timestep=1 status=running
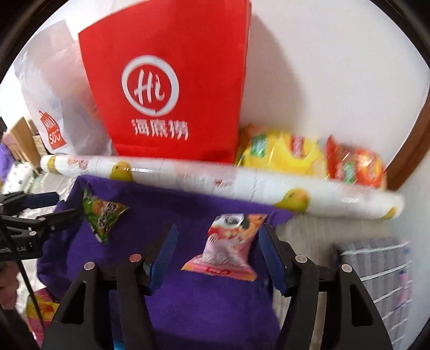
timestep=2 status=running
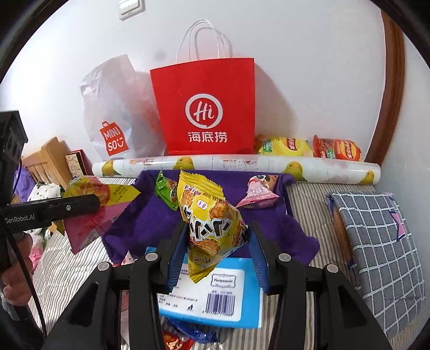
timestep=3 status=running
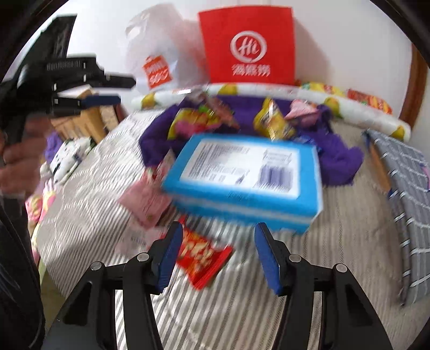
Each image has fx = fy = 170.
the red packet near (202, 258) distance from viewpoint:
5.7 in
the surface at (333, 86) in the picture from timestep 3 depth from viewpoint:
13.3 in
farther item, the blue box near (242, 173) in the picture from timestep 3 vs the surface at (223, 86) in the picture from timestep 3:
The surface at (223, 86) in the picture from timestep 3
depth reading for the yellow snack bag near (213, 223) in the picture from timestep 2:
3.4 in
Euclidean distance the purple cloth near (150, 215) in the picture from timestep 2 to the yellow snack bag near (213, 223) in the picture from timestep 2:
10.7 in
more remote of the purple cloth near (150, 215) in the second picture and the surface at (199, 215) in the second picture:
The purple cloth near (150, 215) in the second picture
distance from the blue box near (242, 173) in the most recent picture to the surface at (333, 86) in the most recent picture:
17.9 in
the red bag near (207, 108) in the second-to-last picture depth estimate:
13.1 in
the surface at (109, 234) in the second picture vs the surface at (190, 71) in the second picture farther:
The surface at (190, 71) in the second picture
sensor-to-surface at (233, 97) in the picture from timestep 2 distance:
12.2 in
